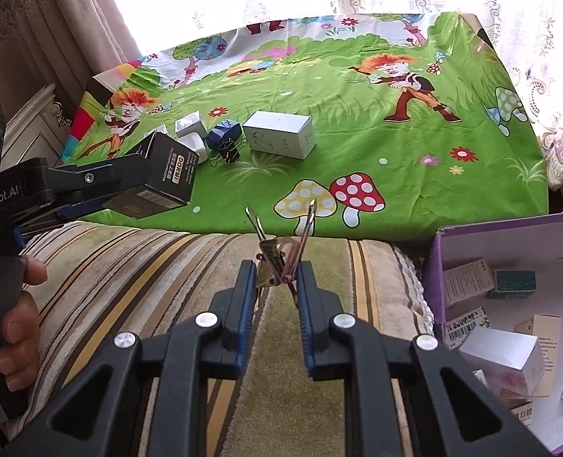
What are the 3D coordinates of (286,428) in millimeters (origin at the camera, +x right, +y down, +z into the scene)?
(2, 86, 94)

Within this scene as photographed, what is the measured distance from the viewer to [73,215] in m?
0.174

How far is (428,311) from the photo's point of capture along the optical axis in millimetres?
183

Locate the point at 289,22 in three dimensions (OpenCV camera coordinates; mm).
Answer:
(24, -548, 582)

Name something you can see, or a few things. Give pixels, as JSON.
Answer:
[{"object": "pink binder clip", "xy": [279, 251]}]

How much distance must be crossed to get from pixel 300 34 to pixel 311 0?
14.3 cm

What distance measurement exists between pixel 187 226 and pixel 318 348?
266 mm

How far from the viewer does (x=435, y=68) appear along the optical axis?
1.290 feet

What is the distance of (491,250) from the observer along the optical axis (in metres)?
0.241

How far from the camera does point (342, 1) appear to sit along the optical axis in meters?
0.521

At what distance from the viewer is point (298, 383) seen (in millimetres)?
112

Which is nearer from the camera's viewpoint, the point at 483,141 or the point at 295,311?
the point at 295,311

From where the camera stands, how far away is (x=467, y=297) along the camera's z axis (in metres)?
0.244

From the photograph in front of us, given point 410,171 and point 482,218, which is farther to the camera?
point 410,171

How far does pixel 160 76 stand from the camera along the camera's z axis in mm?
624

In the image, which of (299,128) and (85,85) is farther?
(85,85)

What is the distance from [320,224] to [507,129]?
29.2 cm

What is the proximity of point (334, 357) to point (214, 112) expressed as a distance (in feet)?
1.559
